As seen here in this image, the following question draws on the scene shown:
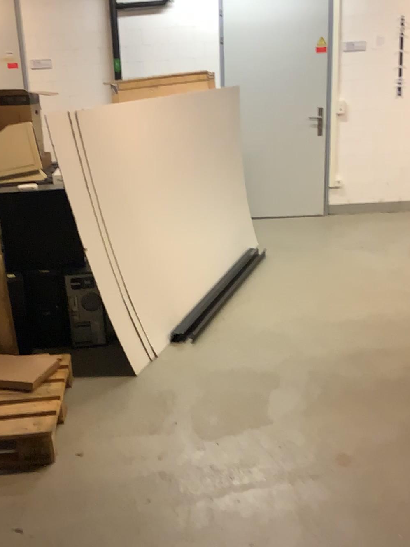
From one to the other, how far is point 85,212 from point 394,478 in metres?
1.91

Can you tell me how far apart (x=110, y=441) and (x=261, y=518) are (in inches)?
31.6

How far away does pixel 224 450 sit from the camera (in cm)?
269

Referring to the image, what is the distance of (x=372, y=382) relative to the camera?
3.22 meters

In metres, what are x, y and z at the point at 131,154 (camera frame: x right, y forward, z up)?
(-0.44, 3.92, 0.71)

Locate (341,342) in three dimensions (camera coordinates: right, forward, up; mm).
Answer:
(770, 3708, -390)

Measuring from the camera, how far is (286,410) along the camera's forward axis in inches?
118

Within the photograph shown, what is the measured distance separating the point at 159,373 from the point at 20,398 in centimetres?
81

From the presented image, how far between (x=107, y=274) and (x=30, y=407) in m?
0.92

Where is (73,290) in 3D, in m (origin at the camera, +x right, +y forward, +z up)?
(-0.77, 3.79, -0.10)

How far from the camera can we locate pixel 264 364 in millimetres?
3482

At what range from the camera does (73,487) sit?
248 centimetres

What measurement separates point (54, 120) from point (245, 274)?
2090 millimetres

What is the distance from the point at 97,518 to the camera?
2300mm

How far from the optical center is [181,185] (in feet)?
14.9

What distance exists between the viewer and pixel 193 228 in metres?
4.62

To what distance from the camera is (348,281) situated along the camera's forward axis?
475cm
